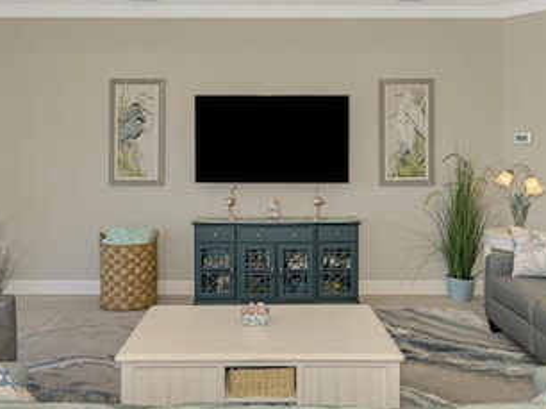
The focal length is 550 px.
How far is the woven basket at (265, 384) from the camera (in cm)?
256.2
